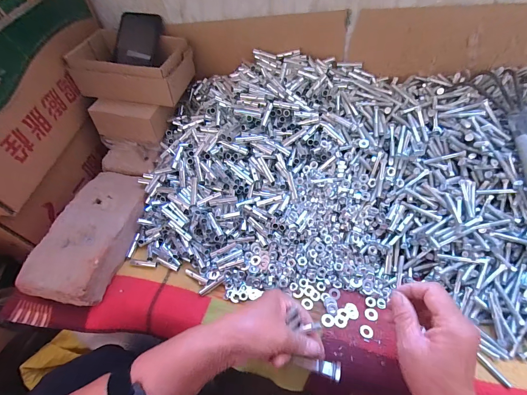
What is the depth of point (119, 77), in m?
0.47
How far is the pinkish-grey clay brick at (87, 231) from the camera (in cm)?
44.6
